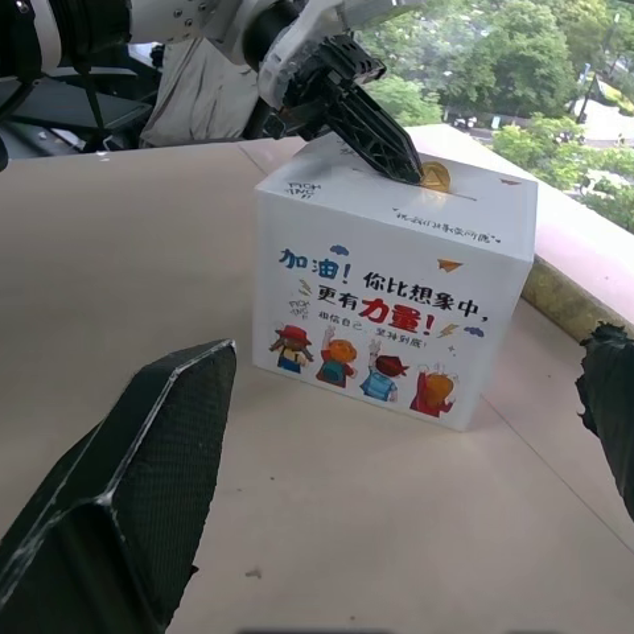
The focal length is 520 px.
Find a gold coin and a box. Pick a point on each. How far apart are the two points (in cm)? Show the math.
Gold coin: pixel (435, 172), depth ≈ 34.8 cm
Box: pixel (387, 284), depth ≈ 30.5 cm
Difference across the image ≈ 8.5 cm
Depth difference = 34.8 - 30.5 = 4.3 cm
Straight-line distance = √(difference across the image² + depth difference²) = √(8.5² + 4.3²) = 9.5 cm
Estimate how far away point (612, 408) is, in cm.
9.0
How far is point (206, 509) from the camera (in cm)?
8.6
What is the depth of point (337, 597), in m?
0.269
